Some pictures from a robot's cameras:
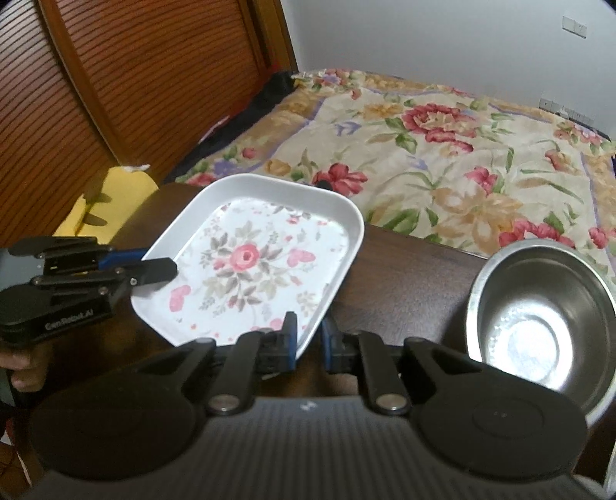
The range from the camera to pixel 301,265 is seventeen centimetres.
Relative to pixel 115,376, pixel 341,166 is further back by sixty-five centimetres.
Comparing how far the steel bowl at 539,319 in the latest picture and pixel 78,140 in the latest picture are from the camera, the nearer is the steel bowl at 539,319 in the latest picture.
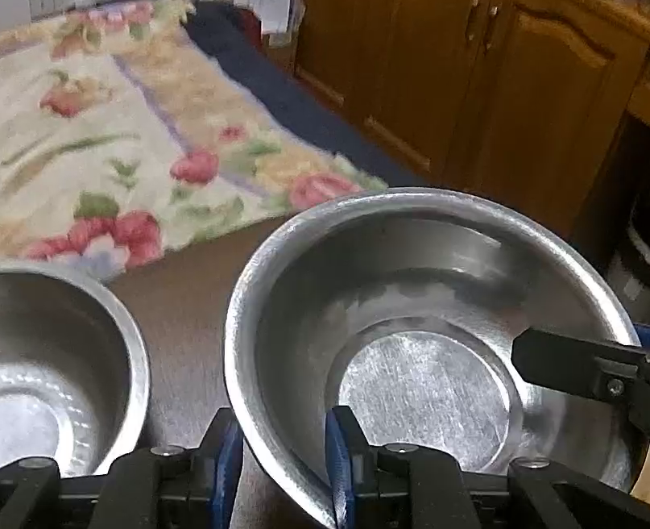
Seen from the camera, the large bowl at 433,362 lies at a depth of twenty-one centimetres.
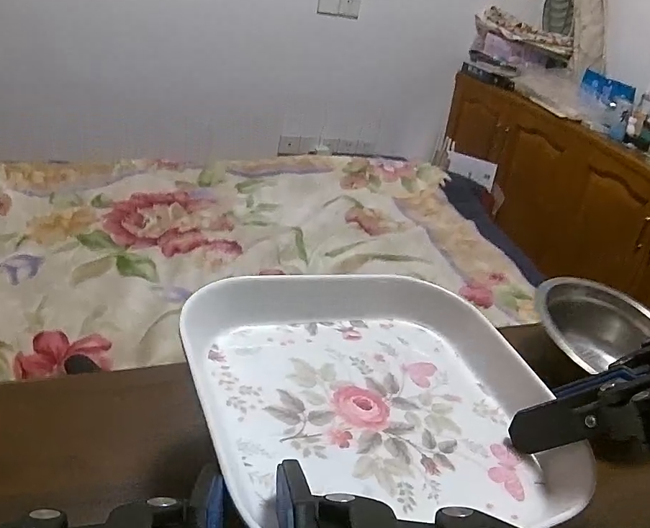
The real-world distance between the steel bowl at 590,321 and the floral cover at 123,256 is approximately seventy-two centimetres.
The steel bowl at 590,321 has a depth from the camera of thirty-six centimetres.
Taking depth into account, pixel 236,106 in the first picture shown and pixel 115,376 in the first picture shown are one hundred nine centimetres apart.
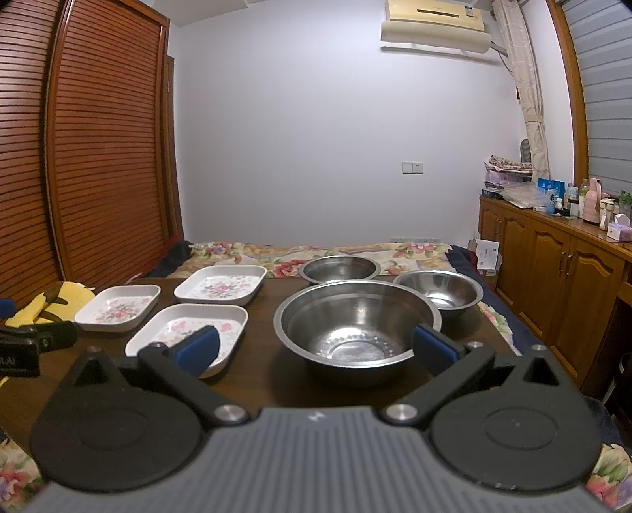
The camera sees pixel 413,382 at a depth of twenty-six centimetres.
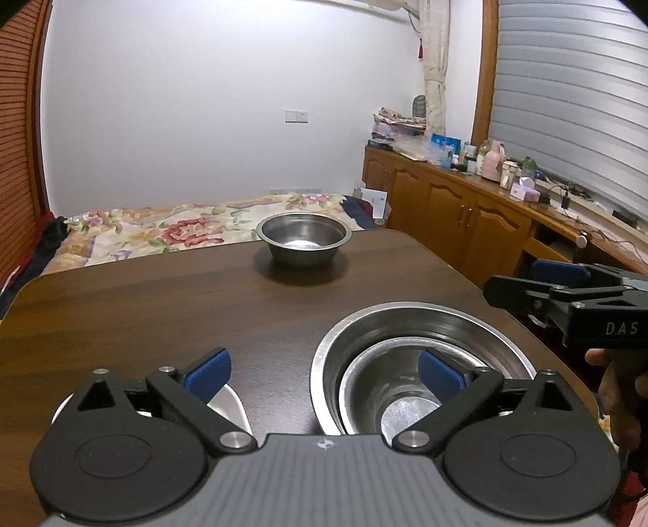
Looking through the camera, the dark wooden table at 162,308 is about twenty-nine centimetres away.
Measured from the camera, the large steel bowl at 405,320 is twenty-two centimetres away.
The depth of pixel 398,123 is one hundred eighty-nine centimetres.
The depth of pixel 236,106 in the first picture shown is ninety-four centimetres.
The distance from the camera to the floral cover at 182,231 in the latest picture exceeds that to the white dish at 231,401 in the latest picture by eighty-eight centimetres.
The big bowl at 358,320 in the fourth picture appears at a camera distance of thirty-five centimetres.
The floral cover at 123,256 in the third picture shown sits eighty-five centimetres from the camera.
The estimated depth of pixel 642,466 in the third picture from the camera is twenty-seven centimetres.
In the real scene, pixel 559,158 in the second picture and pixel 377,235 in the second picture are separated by one hundred eight centimetres, point to point.
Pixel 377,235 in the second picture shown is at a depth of twenty-one centimetres.
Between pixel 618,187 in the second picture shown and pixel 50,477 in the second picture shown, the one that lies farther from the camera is pixel 618,187 in the second picture shown.
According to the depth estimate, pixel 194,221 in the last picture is one hundred fifteen centimetres from the camera.
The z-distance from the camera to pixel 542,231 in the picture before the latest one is one hundred twenty centimetres.
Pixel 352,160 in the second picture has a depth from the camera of eighty-seven centimetres.
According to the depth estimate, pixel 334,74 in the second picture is one hundred seventy-one centimetres from the camera.
